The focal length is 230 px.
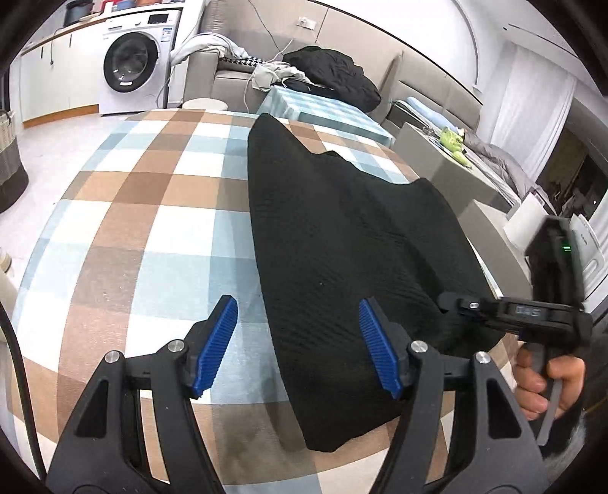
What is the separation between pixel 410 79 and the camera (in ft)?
7.098

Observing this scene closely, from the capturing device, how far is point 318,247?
9.44 inches

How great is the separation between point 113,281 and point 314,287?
0.192m

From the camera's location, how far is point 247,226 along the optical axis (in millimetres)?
266

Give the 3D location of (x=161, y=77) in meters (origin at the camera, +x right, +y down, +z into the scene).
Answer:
(-1.078, -1.304, 1.316)

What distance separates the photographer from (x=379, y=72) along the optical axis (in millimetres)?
2120

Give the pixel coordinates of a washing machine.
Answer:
(131, 65)

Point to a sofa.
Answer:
(228,72)

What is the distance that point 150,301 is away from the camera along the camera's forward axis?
17.2cm

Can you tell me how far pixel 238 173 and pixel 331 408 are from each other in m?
0.318

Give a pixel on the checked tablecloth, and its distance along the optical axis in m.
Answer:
(152, 213), 0.236 m

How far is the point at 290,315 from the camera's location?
0.189 m

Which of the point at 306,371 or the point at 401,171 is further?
the point at 401,171

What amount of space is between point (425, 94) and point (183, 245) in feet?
11.143

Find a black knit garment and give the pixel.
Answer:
(342, 243)

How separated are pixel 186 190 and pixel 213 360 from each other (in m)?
0.253

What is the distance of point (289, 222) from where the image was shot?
0.251m

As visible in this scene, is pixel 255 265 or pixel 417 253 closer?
pixel 255 265

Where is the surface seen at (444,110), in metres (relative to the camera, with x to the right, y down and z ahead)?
(2.130, -1.853, 2.489)

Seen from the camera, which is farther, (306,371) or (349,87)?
(349,87)

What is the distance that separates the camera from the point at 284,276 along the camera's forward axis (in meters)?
0.213
